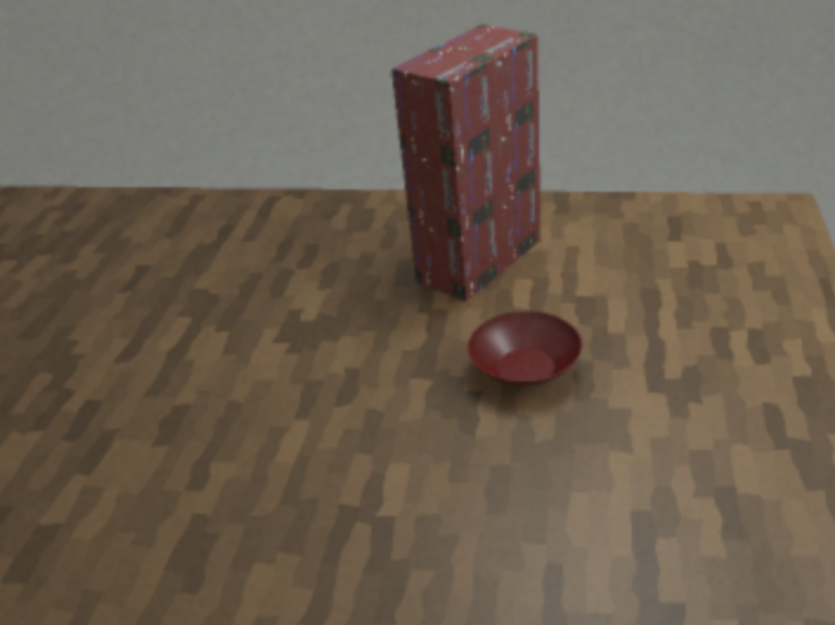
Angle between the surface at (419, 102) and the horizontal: 90°
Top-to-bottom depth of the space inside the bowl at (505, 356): 0.022 m
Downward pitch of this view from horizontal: 35°
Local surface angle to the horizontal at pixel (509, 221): 90°
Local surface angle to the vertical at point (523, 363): 90°
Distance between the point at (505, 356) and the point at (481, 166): 0.159 m
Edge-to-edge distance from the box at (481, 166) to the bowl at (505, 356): 0.062 m
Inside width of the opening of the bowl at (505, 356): 0.087 m
